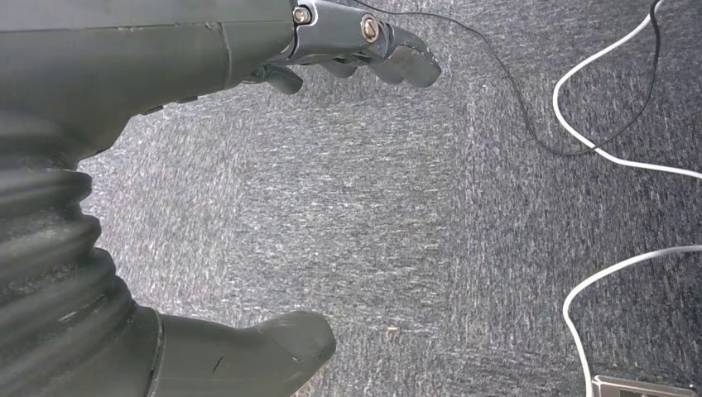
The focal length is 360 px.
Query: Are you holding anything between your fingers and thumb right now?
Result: No, nothing
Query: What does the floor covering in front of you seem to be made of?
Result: Carpet fabric
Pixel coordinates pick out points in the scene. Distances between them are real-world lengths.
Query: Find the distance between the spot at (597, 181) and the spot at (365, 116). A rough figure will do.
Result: Around 17 inches.
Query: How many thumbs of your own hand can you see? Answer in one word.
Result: One
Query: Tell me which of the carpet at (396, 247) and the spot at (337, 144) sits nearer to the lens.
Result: The carpet at (396, 247).
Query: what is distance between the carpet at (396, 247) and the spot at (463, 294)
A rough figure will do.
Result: Around 5 inches.
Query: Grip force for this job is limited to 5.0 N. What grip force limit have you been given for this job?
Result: 5.0 N
